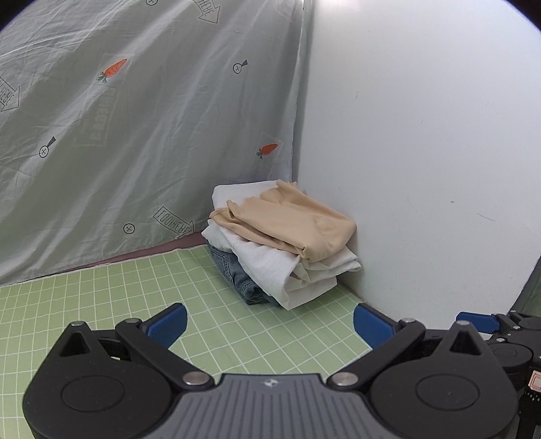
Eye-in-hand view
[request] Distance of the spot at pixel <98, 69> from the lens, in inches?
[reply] around 13.1 inches
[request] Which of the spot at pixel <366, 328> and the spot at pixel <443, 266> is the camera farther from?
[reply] the spot at pixel <443, 266>
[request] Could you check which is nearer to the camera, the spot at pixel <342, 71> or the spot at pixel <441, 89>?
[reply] the spot at pixel <441, 89>
